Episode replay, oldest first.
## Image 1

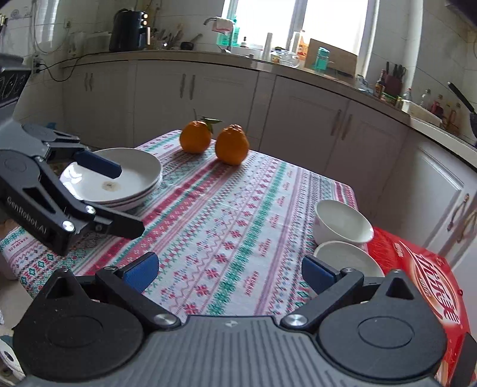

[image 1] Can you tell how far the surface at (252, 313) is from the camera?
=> Approximately 23 cm
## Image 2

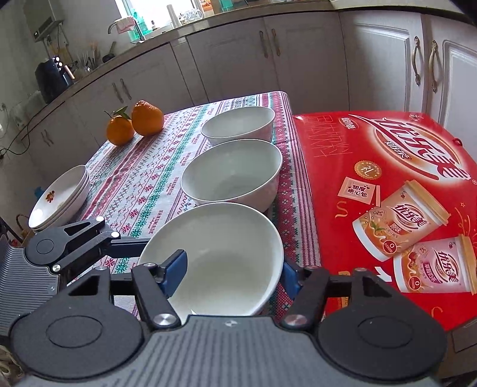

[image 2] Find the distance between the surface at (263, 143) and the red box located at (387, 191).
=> Approximately 17 cm
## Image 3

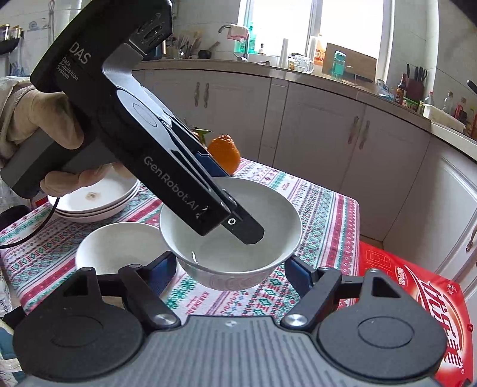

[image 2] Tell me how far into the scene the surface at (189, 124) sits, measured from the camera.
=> Approximately 50 cm
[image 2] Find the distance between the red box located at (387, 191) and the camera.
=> Approximately 23 cm
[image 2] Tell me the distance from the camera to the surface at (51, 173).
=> Approximately 150 cm
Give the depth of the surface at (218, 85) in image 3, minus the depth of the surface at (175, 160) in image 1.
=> 57 cm
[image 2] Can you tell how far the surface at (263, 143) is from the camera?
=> Approximately 25 cm
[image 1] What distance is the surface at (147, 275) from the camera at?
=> Approximately 11 cm
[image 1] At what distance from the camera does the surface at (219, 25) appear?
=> Approximately 109 cm
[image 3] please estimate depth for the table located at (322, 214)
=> Approximately 43 cm
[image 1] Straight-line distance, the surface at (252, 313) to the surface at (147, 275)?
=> Approximately 16 cm
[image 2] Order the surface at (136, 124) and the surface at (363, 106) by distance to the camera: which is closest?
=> The surface at (136, 124)
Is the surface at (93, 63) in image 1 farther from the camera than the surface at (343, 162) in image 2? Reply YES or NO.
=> YES
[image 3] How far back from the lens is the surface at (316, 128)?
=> Approximately 97 cm
